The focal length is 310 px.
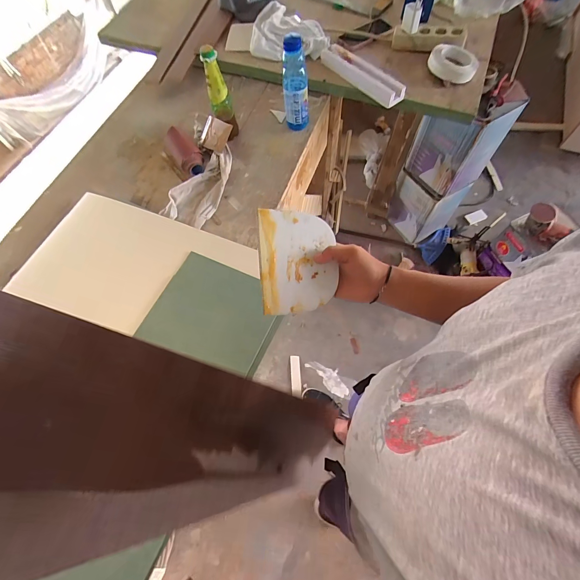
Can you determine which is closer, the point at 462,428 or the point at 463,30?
the point at 462,428

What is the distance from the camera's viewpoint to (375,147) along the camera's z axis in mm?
1950

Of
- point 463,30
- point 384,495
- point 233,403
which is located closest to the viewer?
point 384,495

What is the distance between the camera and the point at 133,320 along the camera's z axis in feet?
2.25

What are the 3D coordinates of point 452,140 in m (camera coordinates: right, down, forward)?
(0.620, -0.571, 1.198)

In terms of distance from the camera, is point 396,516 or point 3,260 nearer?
point 396,516

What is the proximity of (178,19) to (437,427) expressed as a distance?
128.6cm

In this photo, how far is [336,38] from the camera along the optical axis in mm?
1018

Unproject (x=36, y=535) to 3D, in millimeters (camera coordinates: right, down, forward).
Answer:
(-238, 231, 295)

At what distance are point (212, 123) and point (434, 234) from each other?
1.31 meters

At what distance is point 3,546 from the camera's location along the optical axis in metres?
0.27

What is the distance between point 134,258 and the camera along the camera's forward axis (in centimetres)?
68.1

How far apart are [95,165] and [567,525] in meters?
1.02

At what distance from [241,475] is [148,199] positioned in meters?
0.67

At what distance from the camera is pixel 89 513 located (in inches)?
13.41

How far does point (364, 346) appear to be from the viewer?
4.763ft

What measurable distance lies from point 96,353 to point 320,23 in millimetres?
1253

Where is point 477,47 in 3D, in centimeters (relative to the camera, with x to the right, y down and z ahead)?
(57.8, -74.6, 96.8)

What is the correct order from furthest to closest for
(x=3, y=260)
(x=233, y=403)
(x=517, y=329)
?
(x=3, y=260) → (x=233, y=403) → (x=517, y=329)

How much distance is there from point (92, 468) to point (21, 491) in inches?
2.70

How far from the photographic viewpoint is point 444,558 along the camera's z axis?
19.0 centimetres

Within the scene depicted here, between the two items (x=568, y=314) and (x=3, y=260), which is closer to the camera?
(x=568, y=314)

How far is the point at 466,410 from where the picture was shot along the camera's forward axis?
0.23 metres
